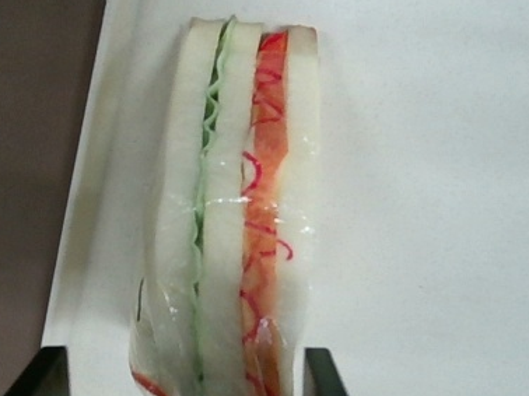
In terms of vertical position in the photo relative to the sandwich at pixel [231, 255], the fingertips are further down.
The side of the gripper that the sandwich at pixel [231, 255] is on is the right.
